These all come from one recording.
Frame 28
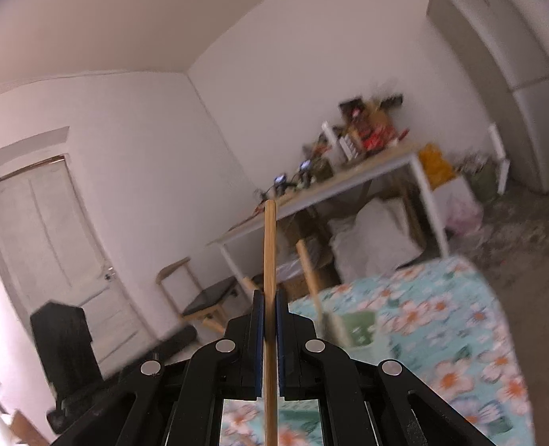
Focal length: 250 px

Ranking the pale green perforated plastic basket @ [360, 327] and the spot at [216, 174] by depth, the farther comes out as the spot at [216, 174].
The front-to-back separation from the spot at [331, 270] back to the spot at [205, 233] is 2 feet.
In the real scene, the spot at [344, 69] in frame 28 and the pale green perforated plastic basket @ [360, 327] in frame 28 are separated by 7 feet, point to point.
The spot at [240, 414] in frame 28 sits 1 foot from the camera.
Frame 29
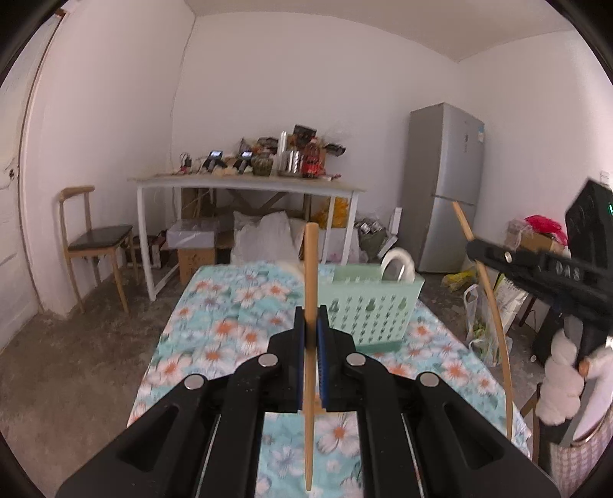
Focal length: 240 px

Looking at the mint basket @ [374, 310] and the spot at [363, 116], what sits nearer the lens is the mint basket @ [374, 310].
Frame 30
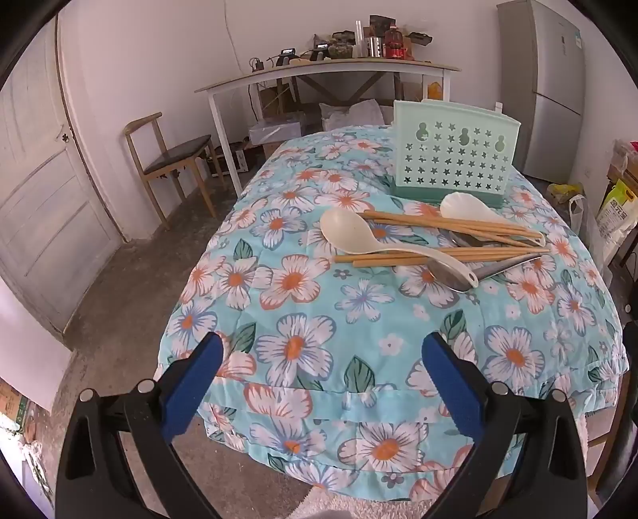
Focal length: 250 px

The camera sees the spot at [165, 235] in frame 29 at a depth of 6 feet.
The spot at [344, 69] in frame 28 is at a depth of 6 feet.
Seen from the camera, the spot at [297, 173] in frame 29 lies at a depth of 5 feet.
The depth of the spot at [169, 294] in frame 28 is 5 feet.
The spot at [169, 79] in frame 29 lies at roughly 5 feet from the camera.
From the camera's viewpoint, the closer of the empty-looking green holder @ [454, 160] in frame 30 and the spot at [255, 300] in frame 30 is the spot at [255, 300] in frame 30.
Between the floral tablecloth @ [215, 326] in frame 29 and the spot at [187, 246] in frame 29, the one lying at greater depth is the spot at [187, 246] in frame 29.
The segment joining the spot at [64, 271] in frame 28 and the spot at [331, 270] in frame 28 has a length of 6 feet.
